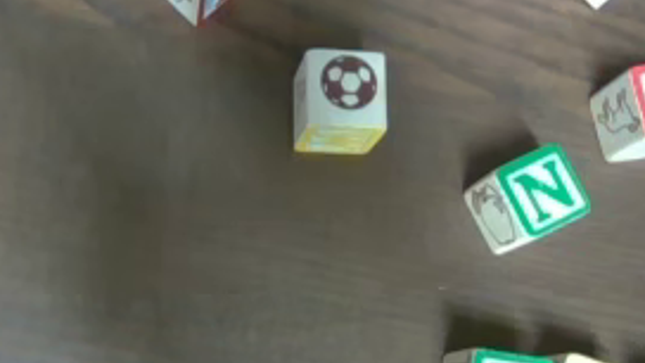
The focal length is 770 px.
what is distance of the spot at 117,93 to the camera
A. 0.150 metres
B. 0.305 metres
B. 0.305 metres
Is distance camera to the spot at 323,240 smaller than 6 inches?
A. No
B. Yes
A. No
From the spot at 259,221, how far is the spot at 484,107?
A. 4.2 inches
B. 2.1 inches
A. 4.2 inches
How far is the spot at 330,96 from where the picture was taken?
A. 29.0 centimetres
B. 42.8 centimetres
A. 29.0 centimetres
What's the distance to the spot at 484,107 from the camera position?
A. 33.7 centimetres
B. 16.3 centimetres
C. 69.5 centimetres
A. 33.7 centimetres
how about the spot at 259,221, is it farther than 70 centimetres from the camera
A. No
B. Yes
A. No
